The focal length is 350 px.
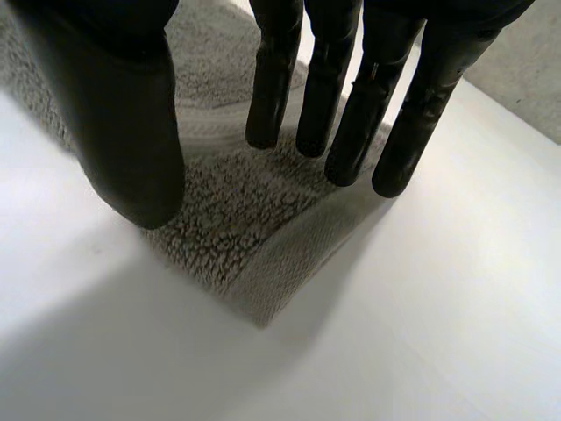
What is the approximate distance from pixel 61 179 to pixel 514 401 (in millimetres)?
212

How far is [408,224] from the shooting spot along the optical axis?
20.3cm

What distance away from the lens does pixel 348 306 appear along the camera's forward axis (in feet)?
0.486

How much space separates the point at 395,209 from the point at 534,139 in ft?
1.330

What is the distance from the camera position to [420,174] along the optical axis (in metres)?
0.253

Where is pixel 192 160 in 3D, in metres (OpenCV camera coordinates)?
(-0.041, -0.022, 0.166)

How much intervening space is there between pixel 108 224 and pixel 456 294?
0.559 ft

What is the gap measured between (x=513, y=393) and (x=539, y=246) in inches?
5.67

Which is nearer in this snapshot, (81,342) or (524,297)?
(81,342)

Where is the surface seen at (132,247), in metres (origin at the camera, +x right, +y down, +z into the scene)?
(-0.054, 0.015, 0.128)

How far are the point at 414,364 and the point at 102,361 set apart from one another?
0.384ft

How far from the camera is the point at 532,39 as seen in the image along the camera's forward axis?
0.492 metres

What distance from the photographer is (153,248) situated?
0.130 meters

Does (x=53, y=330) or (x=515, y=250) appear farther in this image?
(x=515, y=250)

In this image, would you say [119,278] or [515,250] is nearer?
[119,278]

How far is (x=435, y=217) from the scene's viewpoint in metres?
0.220

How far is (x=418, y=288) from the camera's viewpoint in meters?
0.172

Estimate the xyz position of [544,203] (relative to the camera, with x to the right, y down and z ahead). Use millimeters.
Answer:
(245, -3, 313)

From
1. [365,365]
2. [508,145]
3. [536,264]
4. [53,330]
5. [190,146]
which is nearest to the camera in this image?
[53,330]

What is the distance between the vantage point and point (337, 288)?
0.152 metres

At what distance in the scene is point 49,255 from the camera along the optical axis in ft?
0.379

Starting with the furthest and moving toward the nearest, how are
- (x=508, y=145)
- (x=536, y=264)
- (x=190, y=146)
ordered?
(x=508, y=145) → (x=536, y=264) → (x=190, y=146)

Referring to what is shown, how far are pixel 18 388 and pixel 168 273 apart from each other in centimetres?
5.2
